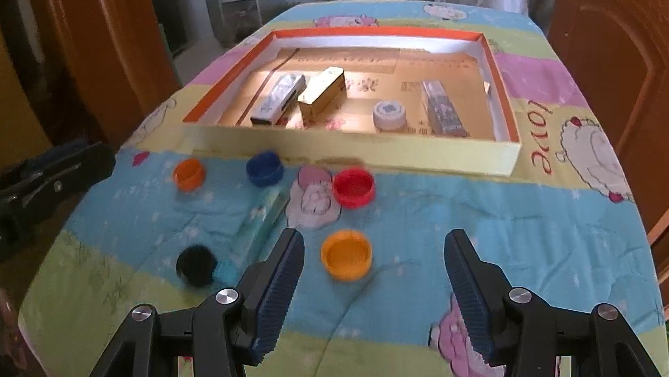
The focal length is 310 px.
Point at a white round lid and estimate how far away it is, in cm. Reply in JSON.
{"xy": [388, 115], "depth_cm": 27.0}
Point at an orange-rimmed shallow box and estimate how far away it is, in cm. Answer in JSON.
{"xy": [352, 148], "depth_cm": 23.6}
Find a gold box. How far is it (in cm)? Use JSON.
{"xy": [322, 93], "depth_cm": 29.6}
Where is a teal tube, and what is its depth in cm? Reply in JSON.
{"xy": [256, 228], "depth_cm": 19.1}
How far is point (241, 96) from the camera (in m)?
0.332
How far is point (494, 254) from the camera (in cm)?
18.0
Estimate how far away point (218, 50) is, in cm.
218.6
